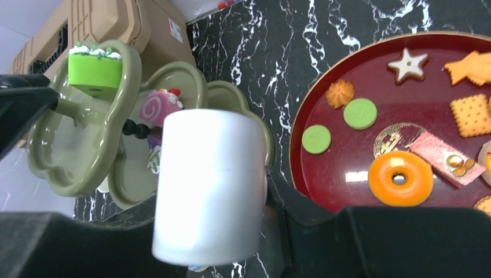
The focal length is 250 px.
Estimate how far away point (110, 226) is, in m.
0.04
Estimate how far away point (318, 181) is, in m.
0.38
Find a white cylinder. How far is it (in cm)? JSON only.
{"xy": [212, 183], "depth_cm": 7.9}
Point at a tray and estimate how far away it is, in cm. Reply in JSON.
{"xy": [329, 174], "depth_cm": 36.9}
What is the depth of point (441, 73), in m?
0.32
